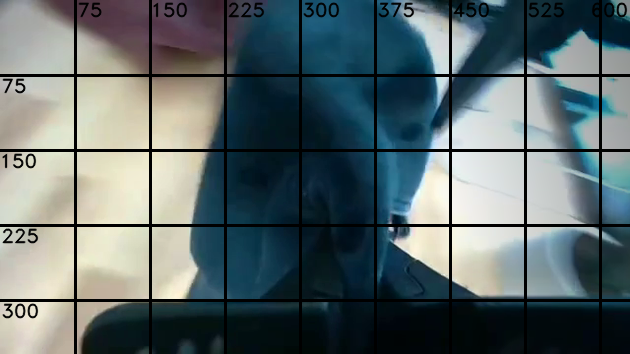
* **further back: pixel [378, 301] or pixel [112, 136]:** Pixel [112, 136]
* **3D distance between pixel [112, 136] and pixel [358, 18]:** 255 mm
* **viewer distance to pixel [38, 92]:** 273 mm
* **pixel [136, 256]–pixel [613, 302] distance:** 273 mm
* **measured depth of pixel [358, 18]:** 116 mm
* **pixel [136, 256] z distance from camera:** 241 mm
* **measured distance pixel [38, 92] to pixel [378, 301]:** 344 mm
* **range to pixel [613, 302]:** 35 mm
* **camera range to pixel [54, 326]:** 208 mm
